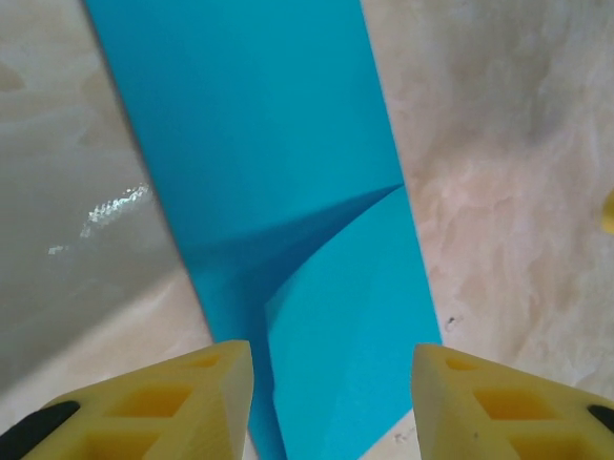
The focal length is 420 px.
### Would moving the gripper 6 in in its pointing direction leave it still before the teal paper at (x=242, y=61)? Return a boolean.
false

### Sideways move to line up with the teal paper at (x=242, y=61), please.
1.1 in left

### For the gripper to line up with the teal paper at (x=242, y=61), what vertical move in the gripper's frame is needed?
2.3 in up

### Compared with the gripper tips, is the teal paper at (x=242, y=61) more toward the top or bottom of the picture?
top

